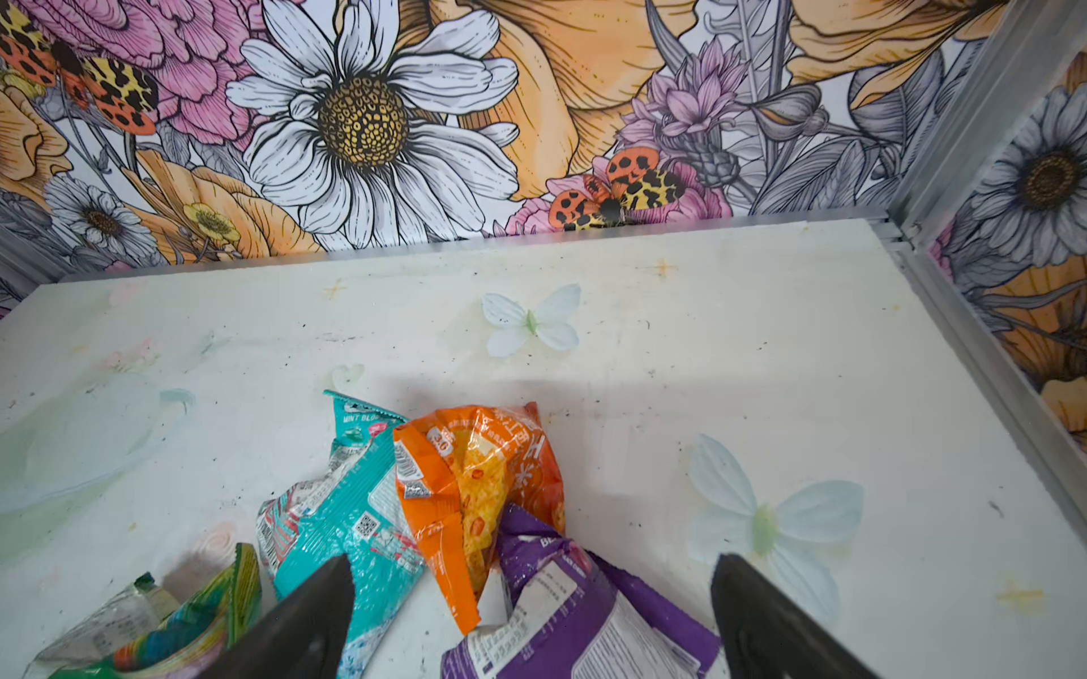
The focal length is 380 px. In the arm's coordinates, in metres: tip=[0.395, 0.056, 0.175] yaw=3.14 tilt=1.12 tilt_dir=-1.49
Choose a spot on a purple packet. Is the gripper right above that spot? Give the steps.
Purple packet: at (590, 623)
Spot straight below the gripper: (566, 619)
Gap right in the picture: about 0.011 m
Gap up in the picture: about -0.001 m
Picture right, in the arm's axes = (cos(yaw), sin(yaw)) = (cos(3.14), sin(3.14)) = (-1.000, 0.002)
Picture up, in the arm's axes = (-sin(yaw), cos(yaw)) = (-0.002, -1.000)
Move = gap right * picture right + gap up * picture up = 0.011 * (-1.000, 0.002) + (-0.001) * (-0.002, -1.000) = (-0.011, 0.001) m
Goal = tip + move = (0.395, 0.056) + (-0.011, 0.001) = (0.384, 0.057) m
Length of the move = sqrt((-0.011)^2 + 0.001^2) = 0.011 m
Lined up (within 0.02 m)? 0.011 < 0.02, so yes
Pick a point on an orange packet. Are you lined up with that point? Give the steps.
Orange packet: at (473, 454)
Spot straight below the gripper: (566, 619)
Gap right in the picture: about -0.053 m
Gap up in the picture: about 0.083 m
Picture right, in the arm's axes = (cos(yaw), sin(yaw)) = (cos(3.14), sin(3.14)) = (-1.000, 0.002)
Picture up, in the arm's axes = (-sin(yaw), cos(yaw)) = (-0.002, -1.000)
Move = gap right * picture right + gap up * picture up = -0.053 * (-1.000, 0.002) + 0.083 * (-0.002, -1.000) = (0.053, -0.083) m
Goal = tip + move = (0.395, 0.056) + (0.053, -0.083) = (0.448, -0.027) m
Length of the move = sqrt(0.053^2 + (-0.083)^2) = 0.098 m
Lined up (within 0.02 m)? 0.098 >= 0.02, so no
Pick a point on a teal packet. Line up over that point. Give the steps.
Teal packet: at (337, 515)
Spot straight below the gripper: (566, 619)
Gap right in the picture: about -0.136 m
Gap up in the picture: about 0.054 m
Picture right, in the arm's axes = (cos(yaw), sin(yaw)) = (cos(3.14), sin(3.14)) = (-1.000, 0.002)
Picture up, in the arm's axes = (-sin(yaw), cos(yaw)) = (-0.002, -1.000)
Move = gap right * picture right + gap up * picture up = -0.136 * (-1.000, 0.002) + 0.054 * (-0.002, -1.000) = (0.136, -0.054) m
Goal = tip + move = (0.395, 0.056) + (0.136, -0.054) = (0.531, 0.002) m
Length of the move = sqrt(0.136^2 + (-0.054)^2) = 0.146 m
Lined up before moving (within 0.02 m)? 0.146 >= 0.02, so no
